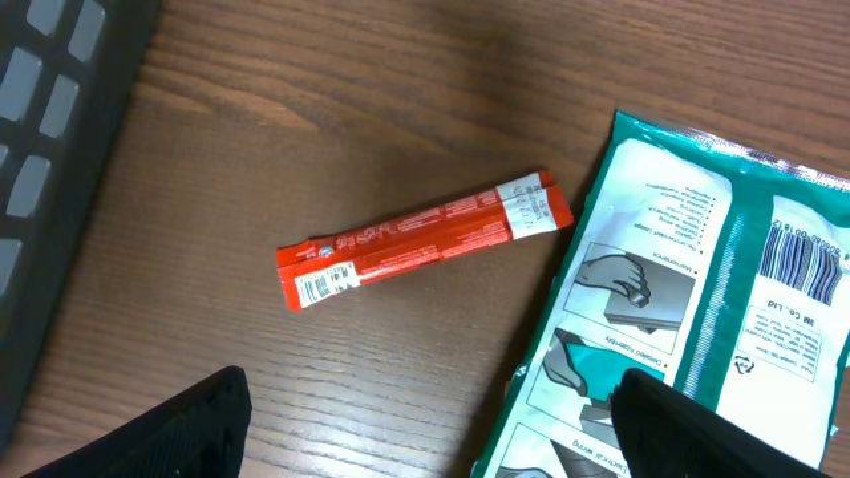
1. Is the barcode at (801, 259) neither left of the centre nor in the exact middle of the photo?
Yes.
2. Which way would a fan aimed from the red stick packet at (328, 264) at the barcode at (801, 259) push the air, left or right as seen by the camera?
Right.
